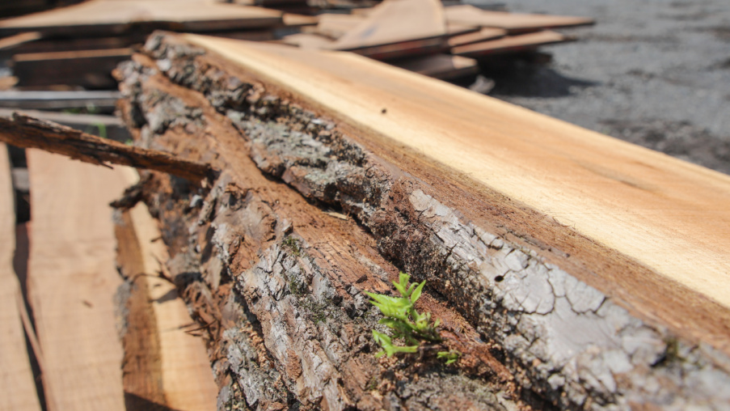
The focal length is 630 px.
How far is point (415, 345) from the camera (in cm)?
35.5
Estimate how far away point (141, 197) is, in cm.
64.3
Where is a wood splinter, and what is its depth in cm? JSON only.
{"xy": [86, 146], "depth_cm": 50.9}
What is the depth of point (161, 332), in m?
0.539
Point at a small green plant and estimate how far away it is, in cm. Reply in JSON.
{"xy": [407, 322], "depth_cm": 35.6}
